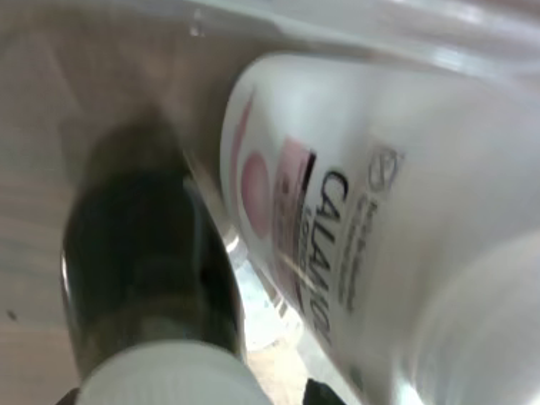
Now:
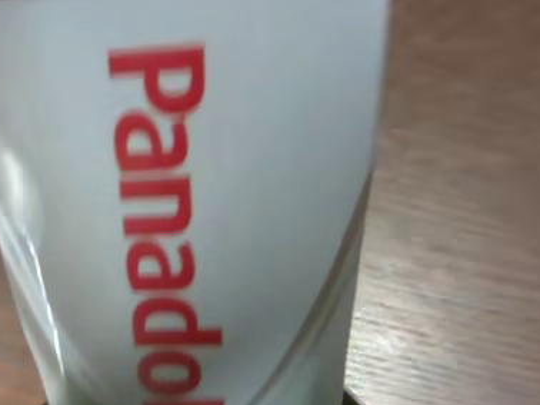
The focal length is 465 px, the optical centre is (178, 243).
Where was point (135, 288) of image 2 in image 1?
out of view
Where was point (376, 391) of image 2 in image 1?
out of view
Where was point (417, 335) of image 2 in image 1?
out of view
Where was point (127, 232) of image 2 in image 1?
out of view
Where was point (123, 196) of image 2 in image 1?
out of view
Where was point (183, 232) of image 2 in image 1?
out of view
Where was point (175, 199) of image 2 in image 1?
out of view
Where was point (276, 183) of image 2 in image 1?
out of view
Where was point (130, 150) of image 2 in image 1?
out of view
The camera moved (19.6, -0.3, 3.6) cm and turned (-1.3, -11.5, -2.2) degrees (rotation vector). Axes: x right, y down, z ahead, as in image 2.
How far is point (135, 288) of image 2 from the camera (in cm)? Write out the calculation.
Same point in image 1: out of view, so can't triangulate
Depth by eye ≈ 6.5 cm
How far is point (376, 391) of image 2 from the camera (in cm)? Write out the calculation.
Same point in image 1: out of view, so can't triangulate
Depth by eye ≈ 12.4 cm
